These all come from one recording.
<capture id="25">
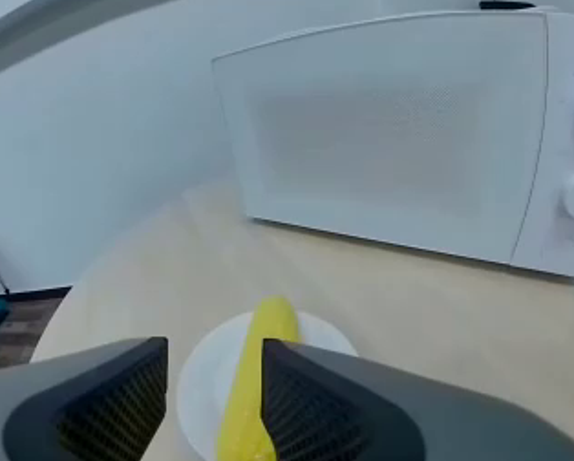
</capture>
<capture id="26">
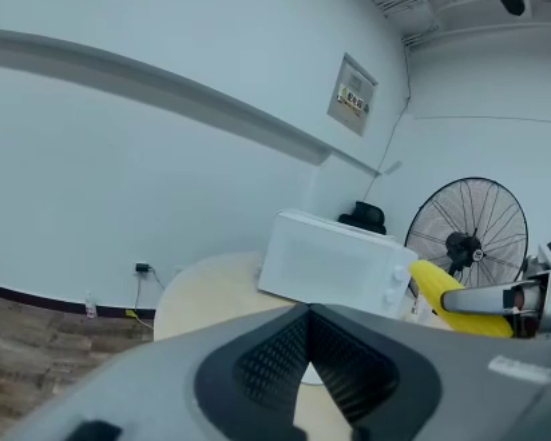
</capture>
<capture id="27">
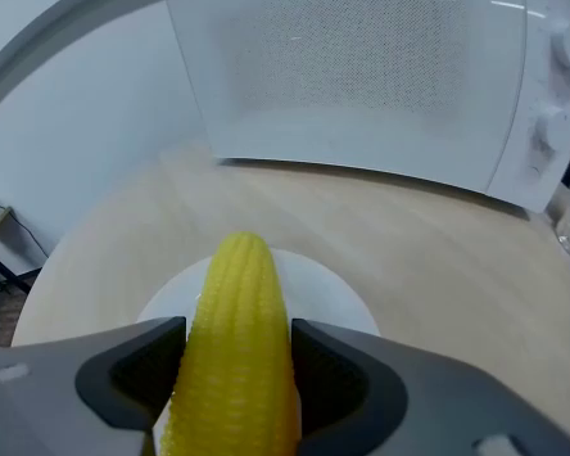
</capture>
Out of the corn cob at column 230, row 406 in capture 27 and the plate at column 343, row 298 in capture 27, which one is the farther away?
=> The more distant is the plate.
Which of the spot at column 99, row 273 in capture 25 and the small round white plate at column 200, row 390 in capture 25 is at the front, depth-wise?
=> Looks like the small round white plate at column 200, row 390 in capture 25.
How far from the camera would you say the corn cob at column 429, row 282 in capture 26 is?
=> About 208 mm from the camera.
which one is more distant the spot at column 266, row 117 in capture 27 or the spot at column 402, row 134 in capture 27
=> I think the spot at column 266, row 117 in capture 27.
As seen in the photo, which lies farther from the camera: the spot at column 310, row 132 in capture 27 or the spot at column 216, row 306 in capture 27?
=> Probably the spot at column 310, row 132 in capture 27.
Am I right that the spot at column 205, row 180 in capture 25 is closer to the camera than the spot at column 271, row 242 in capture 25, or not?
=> no
